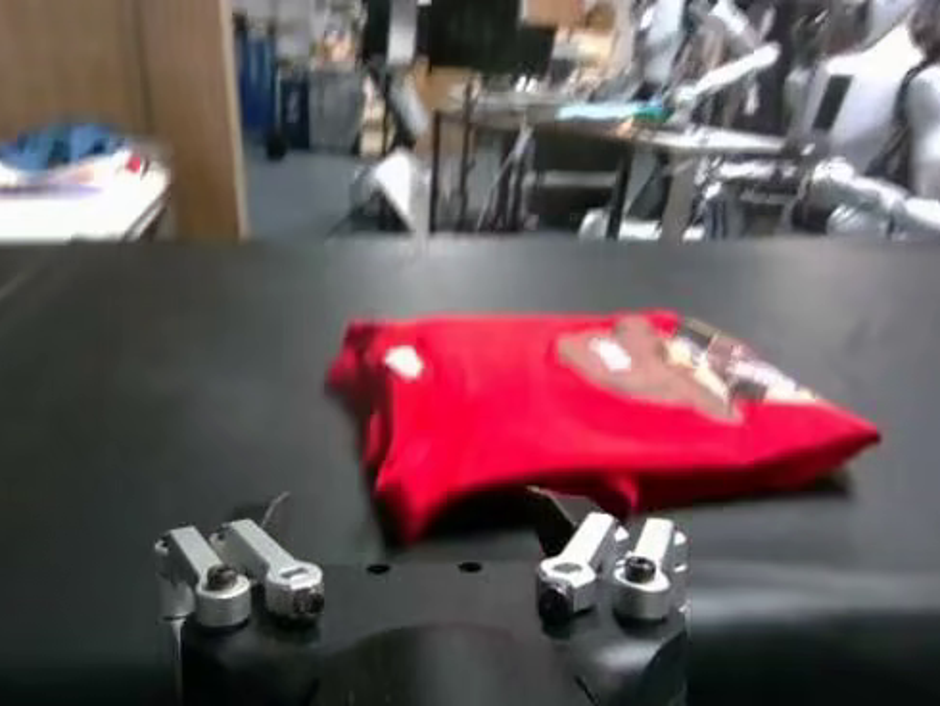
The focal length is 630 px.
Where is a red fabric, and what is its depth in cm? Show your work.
Location: (497, 421)
Edges: (364, 431), (837, 408)
Apparent size = sqrt((837 - 364)^2 + (431 - 408)^2) = 474 px
Physical size: about 27.2 cm
Depth = focal length * physical size / apparent size = 630 * 27.2 / 474 = 36.2 cm
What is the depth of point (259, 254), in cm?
68.6
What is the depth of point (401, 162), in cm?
347.2
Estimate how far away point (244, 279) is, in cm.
61.8
